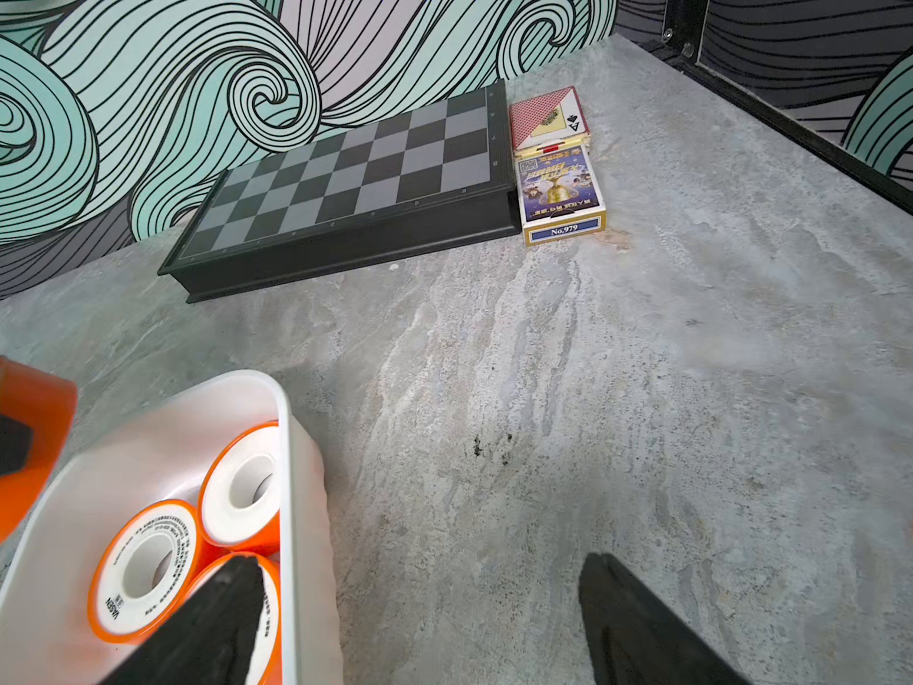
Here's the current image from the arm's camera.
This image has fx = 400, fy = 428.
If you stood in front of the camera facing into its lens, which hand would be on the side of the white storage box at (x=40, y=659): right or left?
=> right
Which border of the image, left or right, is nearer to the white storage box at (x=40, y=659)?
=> left
